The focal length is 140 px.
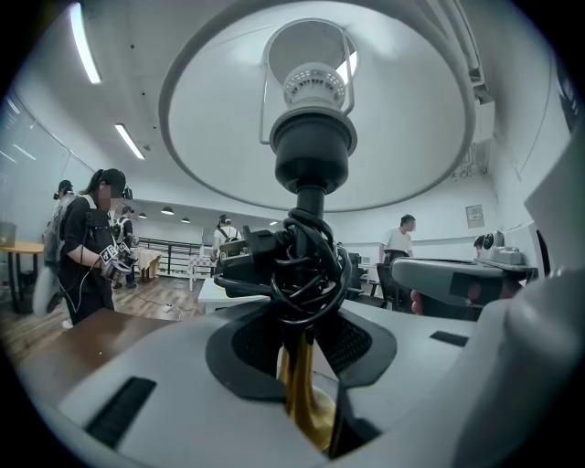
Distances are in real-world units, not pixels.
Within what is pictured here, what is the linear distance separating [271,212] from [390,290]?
4.426 metres

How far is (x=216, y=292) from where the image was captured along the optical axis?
0.901 m

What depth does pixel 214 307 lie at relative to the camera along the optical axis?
791 mm

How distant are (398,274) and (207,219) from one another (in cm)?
518.3

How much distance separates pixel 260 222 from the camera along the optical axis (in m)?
5.083

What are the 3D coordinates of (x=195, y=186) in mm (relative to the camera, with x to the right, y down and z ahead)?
(-3023, -1399, 3555)

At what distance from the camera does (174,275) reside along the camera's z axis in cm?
295.1

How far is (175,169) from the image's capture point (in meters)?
3.166

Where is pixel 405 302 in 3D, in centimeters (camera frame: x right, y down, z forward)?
(101.6, 64.6, 98.3)

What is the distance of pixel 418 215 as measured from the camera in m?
3.341

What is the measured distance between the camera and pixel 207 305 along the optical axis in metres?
0.770

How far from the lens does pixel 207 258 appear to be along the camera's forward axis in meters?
2.697

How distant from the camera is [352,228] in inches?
202.70

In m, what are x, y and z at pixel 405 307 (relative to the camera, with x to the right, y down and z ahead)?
(1.016, 0.696, 0.969)
